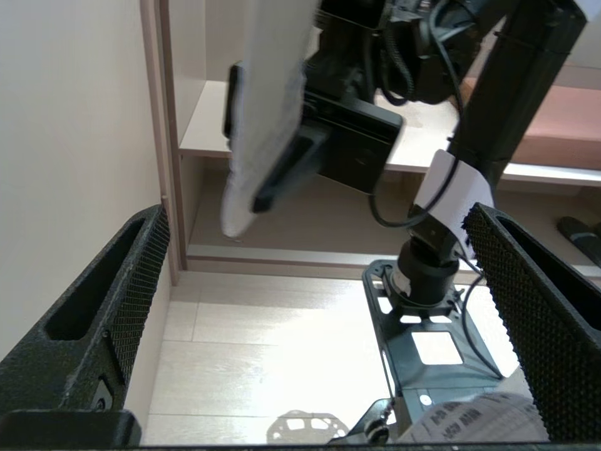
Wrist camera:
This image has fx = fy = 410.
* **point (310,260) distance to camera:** 123 cm
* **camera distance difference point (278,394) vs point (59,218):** 52 cm
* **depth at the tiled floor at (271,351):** 104 cm
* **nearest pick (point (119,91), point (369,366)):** point (119,91)
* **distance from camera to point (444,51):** 33 cm
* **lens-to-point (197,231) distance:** 129 cm
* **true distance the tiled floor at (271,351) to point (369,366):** 25 cm
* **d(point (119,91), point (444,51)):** 52 cm
